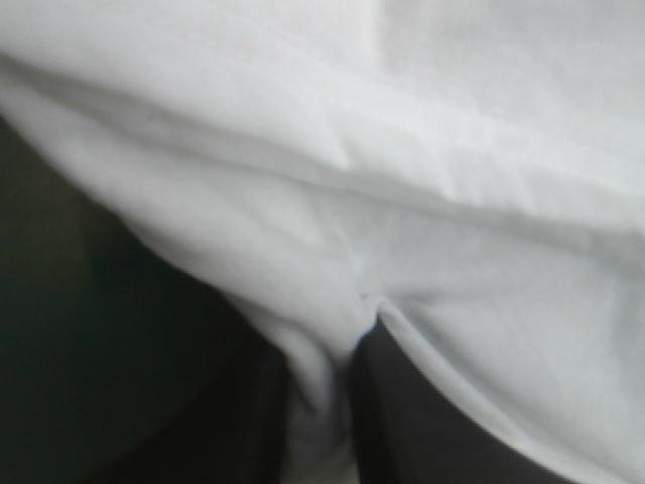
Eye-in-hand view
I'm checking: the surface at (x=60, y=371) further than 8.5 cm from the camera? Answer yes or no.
yes
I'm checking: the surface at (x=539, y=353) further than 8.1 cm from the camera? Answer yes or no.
yes
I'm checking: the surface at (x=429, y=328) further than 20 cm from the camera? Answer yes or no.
no
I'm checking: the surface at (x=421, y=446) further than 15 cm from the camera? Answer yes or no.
no
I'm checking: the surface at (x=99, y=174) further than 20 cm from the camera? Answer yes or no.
no
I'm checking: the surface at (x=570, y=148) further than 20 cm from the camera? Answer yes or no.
no
